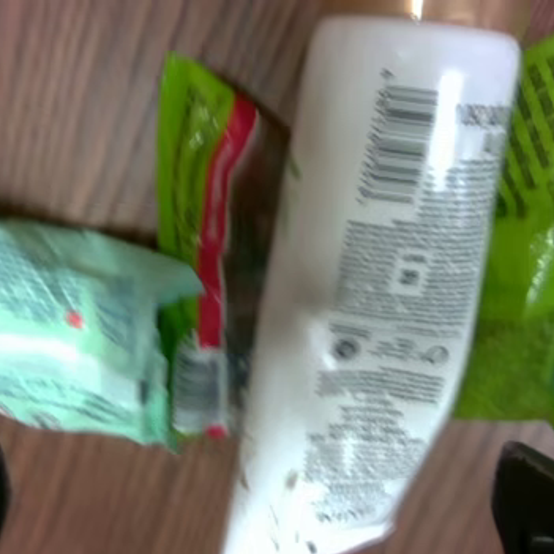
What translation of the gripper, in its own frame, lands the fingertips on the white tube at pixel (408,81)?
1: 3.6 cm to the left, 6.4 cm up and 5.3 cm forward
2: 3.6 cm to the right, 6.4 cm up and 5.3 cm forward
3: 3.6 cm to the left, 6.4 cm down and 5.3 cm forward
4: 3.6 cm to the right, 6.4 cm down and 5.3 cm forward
2
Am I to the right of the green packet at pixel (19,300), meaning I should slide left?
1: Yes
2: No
1
